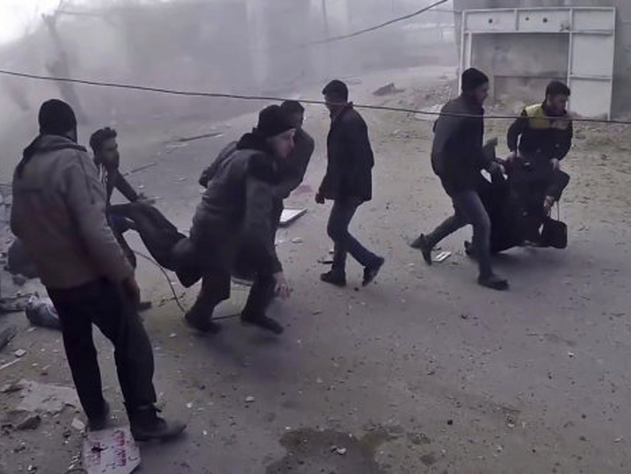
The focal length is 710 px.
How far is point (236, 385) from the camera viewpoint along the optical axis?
475 centimetres

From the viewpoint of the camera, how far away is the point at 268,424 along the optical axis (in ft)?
14.1

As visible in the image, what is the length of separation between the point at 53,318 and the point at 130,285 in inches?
91.3

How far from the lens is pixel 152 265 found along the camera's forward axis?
23.4 feet

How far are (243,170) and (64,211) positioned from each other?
4.49 feet

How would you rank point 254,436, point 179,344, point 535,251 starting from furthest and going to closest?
1. point 535,251
2. point 179,344
3. point 254,436

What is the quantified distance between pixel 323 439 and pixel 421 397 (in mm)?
772

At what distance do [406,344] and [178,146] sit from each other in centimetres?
928

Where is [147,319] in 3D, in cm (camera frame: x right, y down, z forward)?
(-139, 68, 583)

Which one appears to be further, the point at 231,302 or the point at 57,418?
the point at 231,302

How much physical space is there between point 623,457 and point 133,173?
30.4 feet

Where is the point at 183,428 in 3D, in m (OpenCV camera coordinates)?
(-0.79, 1.14, 4.21)

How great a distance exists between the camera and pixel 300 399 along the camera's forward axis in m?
4.55

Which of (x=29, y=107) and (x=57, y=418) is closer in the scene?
(x=57, y=418)

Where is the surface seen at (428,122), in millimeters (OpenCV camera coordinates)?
(2087, -2112, 13068)

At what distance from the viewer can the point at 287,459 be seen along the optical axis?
157 inches

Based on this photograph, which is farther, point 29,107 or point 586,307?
point 29,107

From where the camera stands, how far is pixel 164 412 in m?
4.47

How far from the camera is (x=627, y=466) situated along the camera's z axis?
12.5ft

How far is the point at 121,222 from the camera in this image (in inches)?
217

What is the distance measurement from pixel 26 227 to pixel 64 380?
5.46 feet

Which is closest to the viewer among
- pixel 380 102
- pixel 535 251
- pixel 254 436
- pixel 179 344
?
pixel 254 436

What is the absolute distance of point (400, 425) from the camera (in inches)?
168
